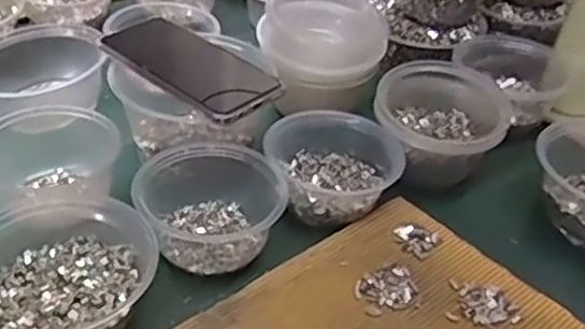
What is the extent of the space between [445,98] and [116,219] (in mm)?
342

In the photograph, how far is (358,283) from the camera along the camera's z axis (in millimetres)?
533

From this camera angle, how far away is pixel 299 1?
0.735 meters

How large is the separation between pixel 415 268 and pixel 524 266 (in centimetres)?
14.8

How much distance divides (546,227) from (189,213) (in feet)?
1.045

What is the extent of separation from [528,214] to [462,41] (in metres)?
0.206

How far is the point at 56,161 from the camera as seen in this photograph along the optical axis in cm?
62.6

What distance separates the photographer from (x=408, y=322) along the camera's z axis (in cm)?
50.6

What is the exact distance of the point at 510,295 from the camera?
532mm

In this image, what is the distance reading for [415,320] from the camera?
507 mm

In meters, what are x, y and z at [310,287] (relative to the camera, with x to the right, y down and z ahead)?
(0.013, 0.093, 0.524)

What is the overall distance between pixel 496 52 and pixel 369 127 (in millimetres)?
222

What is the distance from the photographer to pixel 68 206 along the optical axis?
0.544 metres

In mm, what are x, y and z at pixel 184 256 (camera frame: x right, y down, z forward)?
(-84, 71, 534)

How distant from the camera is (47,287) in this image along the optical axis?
478mm

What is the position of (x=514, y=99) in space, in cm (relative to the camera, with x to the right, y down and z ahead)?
(21.6, -6.2, 71.0)

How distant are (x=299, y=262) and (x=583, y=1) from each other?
0.408m

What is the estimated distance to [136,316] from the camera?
50.9cm
